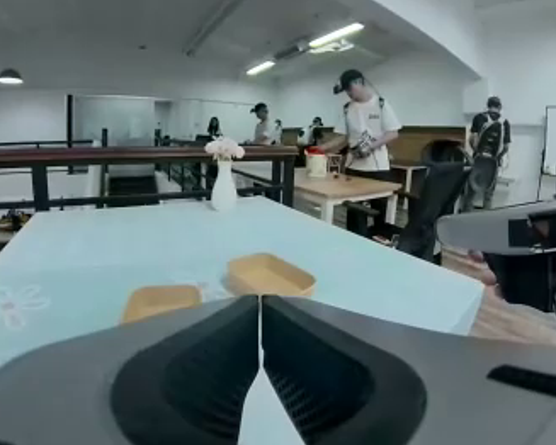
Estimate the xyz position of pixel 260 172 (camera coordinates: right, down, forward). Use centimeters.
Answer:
(-13.4, -39.8, 201.3)

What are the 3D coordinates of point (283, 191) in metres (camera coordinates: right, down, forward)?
(0.031, -0.184, 1.507)

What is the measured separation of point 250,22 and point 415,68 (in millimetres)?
3224

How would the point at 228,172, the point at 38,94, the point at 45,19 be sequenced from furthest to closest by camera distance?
the point at 38,94 → the point at 45,19 → the point at 228,172

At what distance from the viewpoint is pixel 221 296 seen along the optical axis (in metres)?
0.48

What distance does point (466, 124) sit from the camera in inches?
129.48

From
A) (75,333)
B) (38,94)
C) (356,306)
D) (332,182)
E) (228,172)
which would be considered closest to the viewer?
(75,333)

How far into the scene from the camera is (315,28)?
13.456ft

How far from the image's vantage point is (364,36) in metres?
3.77

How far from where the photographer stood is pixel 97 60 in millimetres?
4040

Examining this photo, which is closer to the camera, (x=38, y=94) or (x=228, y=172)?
(x=228, y=172)

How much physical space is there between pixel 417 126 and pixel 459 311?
4.41 meters

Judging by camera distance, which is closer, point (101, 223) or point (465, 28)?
point (101, 223)

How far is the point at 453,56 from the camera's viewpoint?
2.25 m

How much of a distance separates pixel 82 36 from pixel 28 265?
6273 millimetres

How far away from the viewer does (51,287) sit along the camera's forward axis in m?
0.40

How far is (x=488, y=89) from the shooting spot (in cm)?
288.7

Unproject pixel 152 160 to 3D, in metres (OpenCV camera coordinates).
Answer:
(-0.563, -0.264, 1.039)

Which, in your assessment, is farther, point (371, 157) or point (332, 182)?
point (371, 157)

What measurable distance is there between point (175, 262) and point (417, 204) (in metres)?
1.16

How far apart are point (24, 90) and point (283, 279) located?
700.8 cm

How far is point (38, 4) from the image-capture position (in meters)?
2.25

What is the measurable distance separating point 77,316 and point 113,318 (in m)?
0.06
